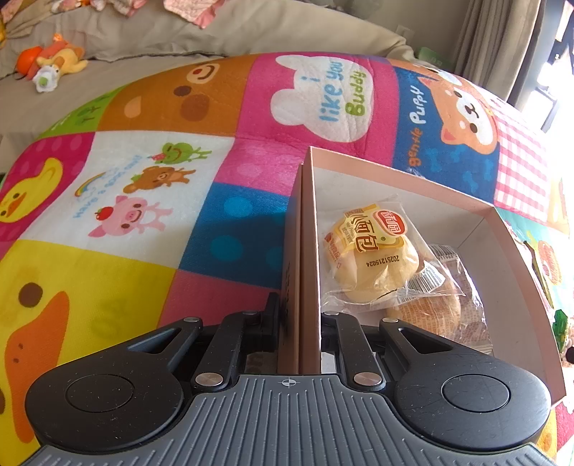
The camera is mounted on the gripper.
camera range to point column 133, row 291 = 15 centimetres
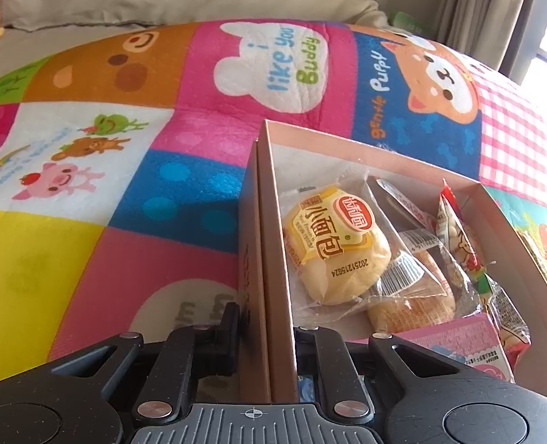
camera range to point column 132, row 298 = 16 centimetres
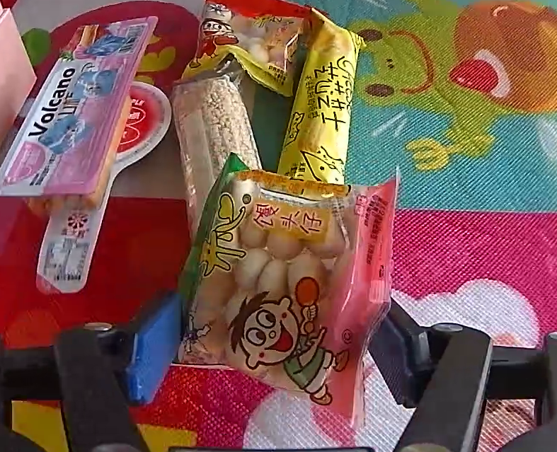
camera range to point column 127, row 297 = 19 centimetres
